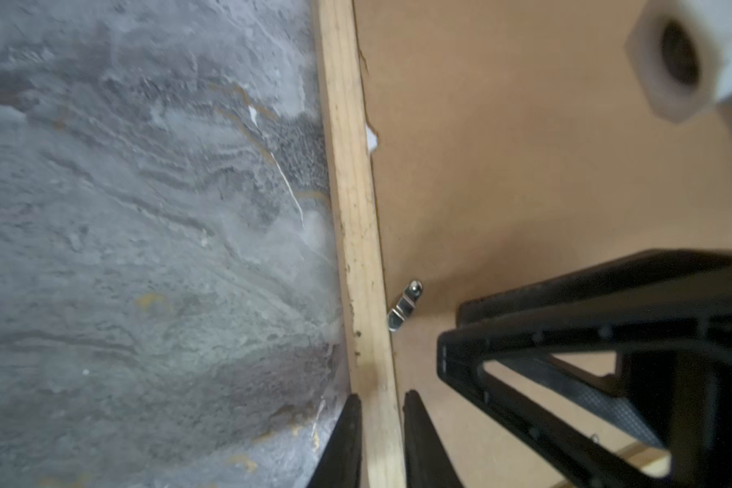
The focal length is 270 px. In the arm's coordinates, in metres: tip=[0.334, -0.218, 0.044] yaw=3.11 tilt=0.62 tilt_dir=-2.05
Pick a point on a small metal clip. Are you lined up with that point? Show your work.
Small metal clip: at (402, 310)
Spot straight below the gripper: (367, 392)
Gap right in the image ≈ 0.017 m
Gap up in the image ≈ 0.029 m
Image right, in the arm's axes = (cos(yaw), sin(yaw)) = (cos(3.11), sin(3.11)) = (-1.000, 0.032)
Image up, in the arm's axes = (-sin(yaw), cos(yaw)) = (-0.032, -1.000)
Move = gap right × image right + gap up × image up = 0.017 × (-1.000, 0.032) + 0.029 × (-0.032, -1.000) = (-0.018, -0.028) m
Goal = tip + move = (0.334, -0.218) + (-0.018, -0.028) = (0.316, -0.246) m
Distance to move = √((-0.018)² + (-0.028)²) = 0.033 m
Lined up (within 0.02 m)? 0.033 ≥ 0.02, so no
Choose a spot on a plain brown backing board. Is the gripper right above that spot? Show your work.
Plain brown backing board: at (535, 177)
Spot straight below the gripper: (367, 392)
Gap right in the image ≈ 0.096 m
Gap up in the image ≈ 0.094 m
Image right, in the arm's axes = (cos(yaw), sin(yaw)) = (cos(3.11), sin(3.11)) = (-1.000, 0.032)
Image up, in the arm's axes = (-sin(yaw), cos(yaw)) = (-0.032, -1.000)
Move = gap right × image right + gap up × image up = 0.096 × (-1.000, 0.032) + 0.094 × (-0.032, -1.000) = (-0.099, -0.091) m
Goal = tip + move = (0.334, -0.218) + (-0.099, -0.091) = (0.235, -0.309) m
Distance to move = √((-0.099)² + (-0.091)²) = 0.134 m
Lined up (within 0.02 m)? 0.134 ≥ 0.02, so no
